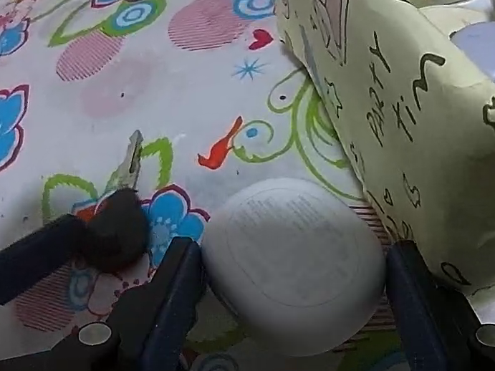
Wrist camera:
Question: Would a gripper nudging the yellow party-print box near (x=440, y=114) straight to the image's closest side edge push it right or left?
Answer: right

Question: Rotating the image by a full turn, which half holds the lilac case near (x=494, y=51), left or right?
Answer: right

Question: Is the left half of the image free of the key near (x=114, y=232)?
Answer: no

